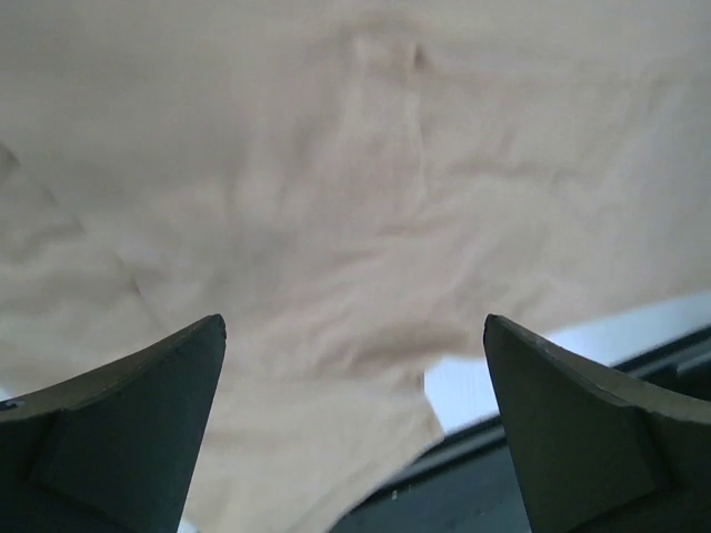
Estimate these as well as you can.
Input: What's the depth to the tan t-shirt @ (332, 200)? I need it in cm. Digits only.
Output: 25.9
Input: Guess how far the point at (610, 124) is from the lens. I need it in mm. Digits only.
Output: 318
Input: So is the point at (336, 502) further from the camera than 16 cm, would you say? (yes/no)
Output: Yes
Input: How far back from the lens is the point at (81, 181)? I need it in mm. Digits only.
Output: 210
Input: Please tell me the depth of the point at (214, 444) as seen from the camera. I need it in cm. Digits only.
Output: 28.4
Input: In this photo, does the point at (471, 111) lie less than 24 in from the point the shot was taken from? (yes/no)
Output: Yes
